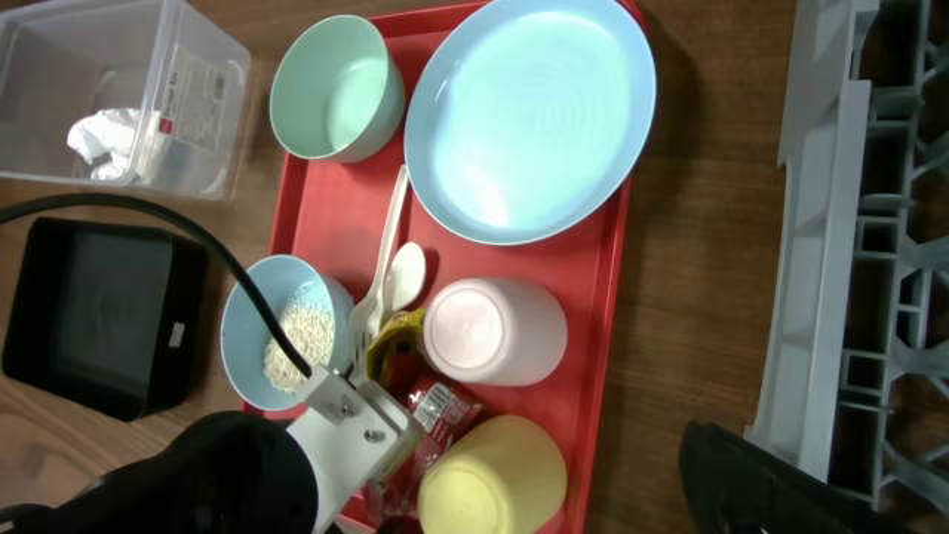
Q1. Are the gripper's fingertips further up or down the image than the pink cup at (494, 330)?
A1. down

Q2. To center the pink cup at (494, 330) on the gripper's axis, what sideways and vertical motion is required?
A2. right 1.2 cm, then down 6.5 cm

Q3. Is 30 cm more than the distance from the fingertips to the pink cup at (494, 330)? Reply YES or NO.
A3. YES

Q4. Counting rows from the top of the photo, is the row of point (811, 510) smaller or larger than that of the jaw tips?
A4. larger

